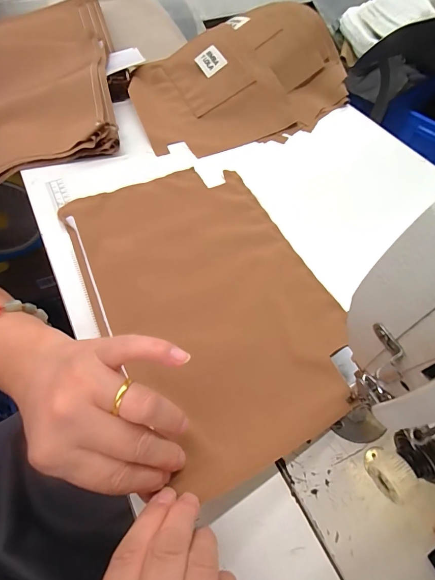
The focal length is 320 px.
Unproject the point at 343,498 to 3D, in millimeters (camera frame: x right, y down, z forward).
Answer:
(98, 160, 252)

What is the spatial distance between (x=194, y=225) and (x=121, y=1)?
661 millimetres

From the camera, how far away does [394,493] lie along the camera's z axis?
0.479ft

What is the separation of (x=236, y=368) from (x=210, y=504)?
10.5cm

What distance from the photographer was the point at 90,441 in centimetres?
18.6

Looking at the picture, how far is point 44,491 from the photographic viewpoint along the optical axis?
347 mm

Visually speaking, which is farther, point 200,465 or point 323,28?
point 323,28

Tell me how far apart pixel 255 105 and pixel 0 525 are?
60.2 cm

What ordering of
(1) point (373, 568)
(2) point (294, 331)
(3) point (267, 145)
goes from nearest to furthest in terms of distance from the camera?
1. (1) point (373, 568)
2. (2) point (294, 331)
3. (3) point (267, 145)

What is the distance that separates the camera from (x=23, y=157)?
43.7 cm

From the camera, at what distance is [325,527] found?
24.4 cm

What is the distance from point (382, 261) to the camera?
0.141 meters

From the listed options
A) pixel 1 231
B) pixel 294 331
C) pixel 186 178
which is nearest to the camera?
pixel 294 331

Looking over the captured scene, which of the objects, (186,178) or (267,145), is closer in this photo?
(186,178)

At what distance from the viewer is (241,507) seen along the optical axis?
25.0 centimetres

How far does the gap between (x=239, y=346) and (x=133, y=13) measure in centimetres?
79.9

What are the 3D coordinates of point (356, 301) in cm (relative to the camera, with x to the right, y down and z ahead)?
(7.5, 0.6, 16.9)

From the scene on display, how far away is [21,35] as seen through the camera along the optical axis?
57.6 cm

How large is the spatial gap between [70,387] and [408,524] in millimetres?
263

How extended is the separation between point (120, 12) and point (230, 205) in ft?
2.029

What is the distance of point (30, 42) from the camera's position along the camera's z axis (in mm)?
568

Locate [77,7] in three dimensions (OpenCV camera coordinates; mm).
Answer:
(-286, -581, 629)

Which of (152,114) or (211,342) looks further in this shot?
(152,114)
